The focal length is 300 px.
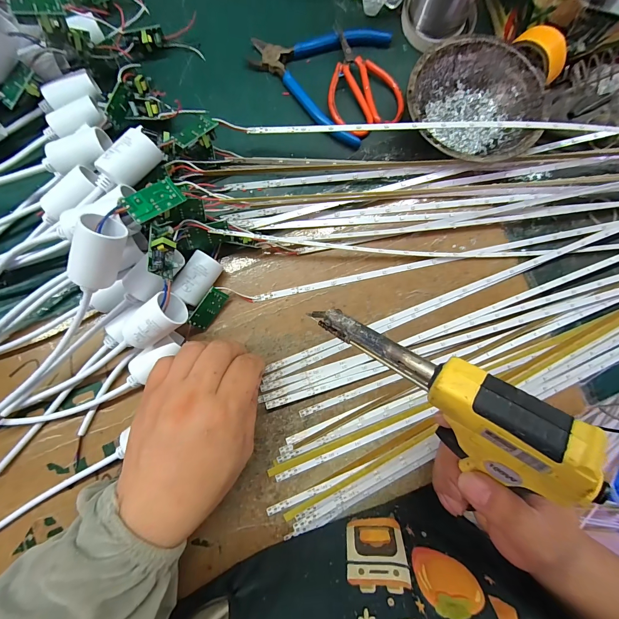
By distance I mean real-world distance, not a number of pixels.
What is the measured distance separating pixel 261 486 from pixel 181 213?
239mm

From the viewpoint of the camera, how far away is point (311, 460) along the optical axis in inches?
10.52

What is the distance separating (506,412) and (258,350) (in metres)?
0.190

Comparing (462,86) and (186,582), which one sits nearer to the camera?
(186,582)

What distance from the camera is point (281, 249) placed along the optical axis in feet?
0.933

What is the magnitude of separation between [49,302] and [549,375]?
0.458 m

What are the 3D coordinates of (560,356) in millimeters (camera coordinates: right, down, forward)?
(232, 44, 282)

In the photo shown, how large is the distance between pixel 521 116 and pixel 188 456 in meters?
0.410

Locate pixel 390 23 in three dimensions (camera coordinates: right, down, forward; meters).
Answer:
(0.088, -0.312, 0.332)

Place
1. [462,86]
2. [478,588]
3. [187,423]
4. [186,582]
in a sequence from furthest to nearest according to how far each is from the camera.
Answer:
[462,86] > [186,582] > [478,588] > [187,423]

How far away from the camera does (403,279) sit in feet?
0.963

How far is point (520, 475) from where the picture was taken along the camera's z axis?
17.4 cm

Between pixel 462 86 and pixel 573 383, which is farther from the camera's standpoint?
pixel 462 86

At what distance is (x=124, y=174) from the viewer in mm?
236

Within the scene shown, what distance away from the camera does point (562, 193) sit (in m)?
0.300

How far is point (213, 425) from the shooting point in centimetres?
18.9

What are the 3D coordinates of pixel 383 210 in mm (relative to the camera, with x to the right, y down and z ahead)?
(73, -96, 298)

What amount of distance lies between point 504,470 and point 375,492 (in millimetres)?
122

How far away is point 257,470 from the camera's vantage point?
26.5 cm

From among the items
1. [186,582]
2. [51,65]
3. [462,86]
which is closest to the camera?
[186,582]

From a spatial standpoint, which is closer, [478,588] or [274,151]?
[478,588]

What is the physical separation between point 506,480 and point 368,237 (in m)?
0.210

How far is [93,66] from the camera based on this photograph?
293mm
